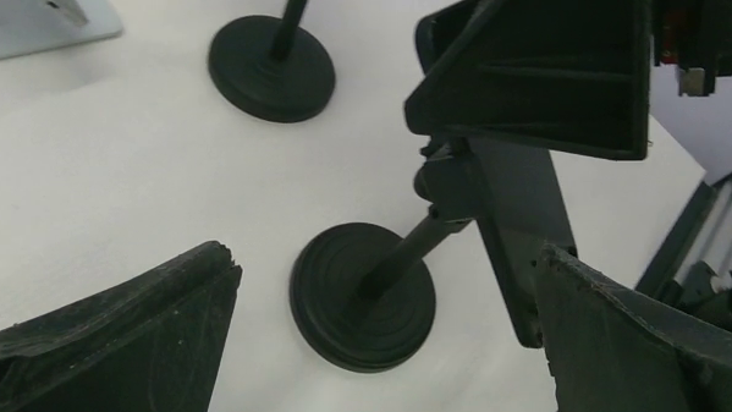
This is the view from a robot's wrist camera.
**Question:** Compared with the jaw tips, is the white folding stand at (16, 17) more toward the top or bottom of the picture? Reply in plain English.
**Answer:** The white folding stand at (16, 17) is closer to the top edge than the jaw tips.

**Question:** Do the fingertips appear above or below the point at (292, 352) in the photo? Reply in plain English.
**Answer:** In the photo, the fingertips are above the point at (292, 352).

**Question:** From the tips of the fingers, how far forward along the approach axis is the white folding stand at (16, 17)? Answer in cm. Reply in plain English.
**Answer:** 25.4cm forward.

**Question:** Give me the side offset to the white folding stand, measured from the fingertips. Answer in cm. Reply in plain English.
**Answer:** Close to 27.7cm to the left.

